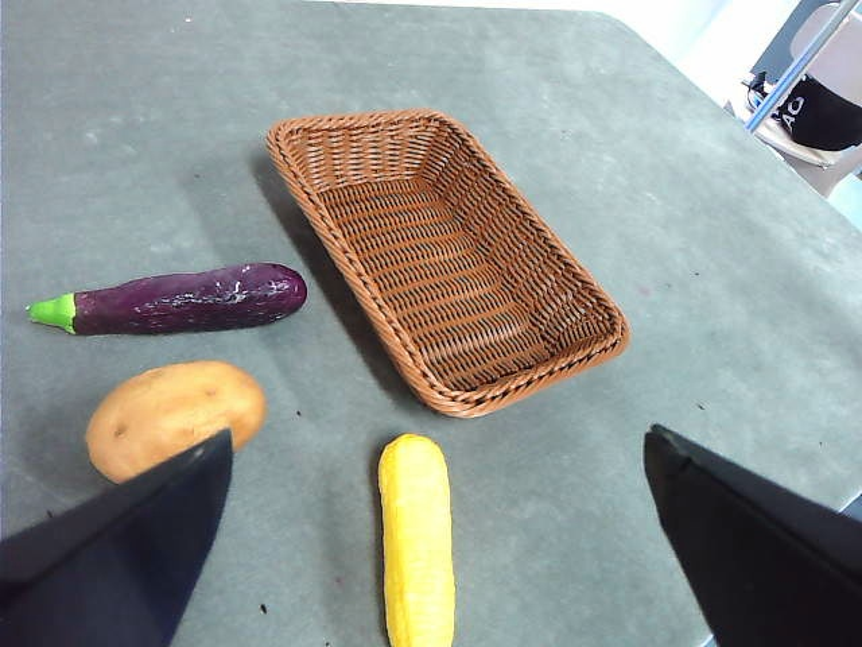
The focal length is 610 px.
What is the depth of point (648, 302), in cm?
60.9
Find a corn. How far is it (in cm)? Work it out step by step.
Position in the image: (411, 475)
Edge pixels: (384, 542), (450, 539)
Apparent span = √((450 − 384)² + (542 − 539)²) = 66 px
Real span ≈ 3.8 cm
Distance from the camera = focal length × real span ÷ apparent span = 610 × 3.8 ÷ 66 = 35.1 cm
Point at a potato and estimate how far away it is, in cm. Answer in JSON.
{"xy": [175, 405], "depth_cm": 33.1}
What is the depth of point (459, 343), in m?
0.489
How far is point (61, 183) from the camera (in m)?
0.468
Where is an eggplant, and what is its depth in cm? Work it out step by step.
Position in the image: (247, 295)
Edge pixels: (164, 275), (172, 332)
Apparent span = √((172 − 164)² + (332 − 275)²) = 58 px
Real span ≈ 3.8 cm
Distance from the camera = focal length × real span ÷ apparent span = 610 × 3.8 ÷ 58 = 40.0 cm
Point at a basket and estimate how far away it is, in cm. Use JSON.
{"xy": [486, 313], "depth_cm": 51.9}
